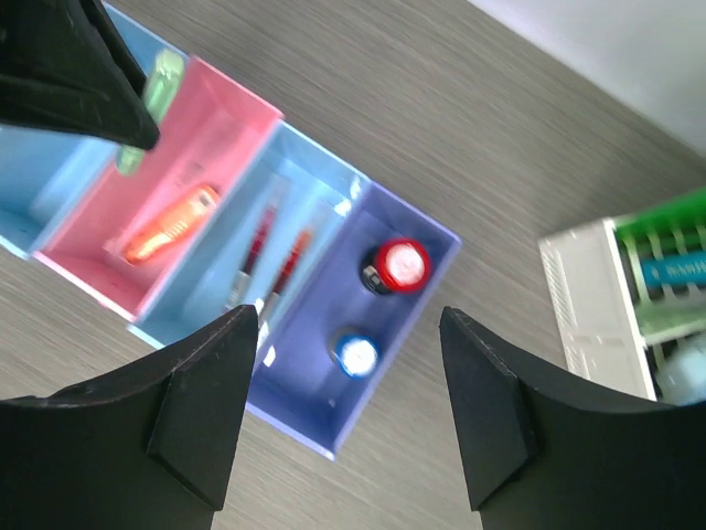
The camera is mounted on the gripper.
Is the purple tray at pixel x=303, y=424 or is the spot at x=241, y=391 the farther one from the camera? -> It would be the purple tray at pixel x=303, y=424.
